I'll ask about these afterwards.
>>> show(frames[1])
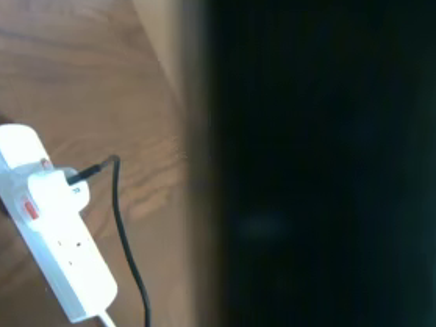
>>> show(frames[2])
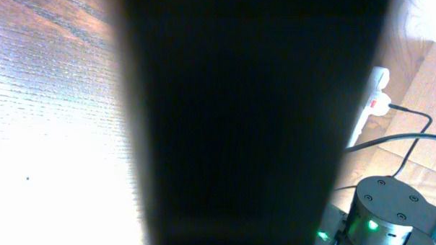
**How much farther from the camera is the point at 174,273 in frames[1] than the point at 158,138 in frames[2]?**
0.483 metres

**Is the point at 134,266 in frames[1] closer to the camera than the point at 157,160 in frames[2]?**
no

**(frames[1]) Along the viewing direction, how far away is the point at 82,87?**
0.710 metres

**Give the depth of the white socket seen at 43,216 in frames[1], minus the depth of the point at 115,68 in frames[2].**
0.309 metres

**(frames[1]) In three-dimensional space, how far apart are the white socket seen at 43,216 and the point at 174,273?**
0.256 metres

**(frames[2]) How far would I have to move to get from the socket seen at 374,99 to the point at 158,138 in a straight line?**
0.499 metres

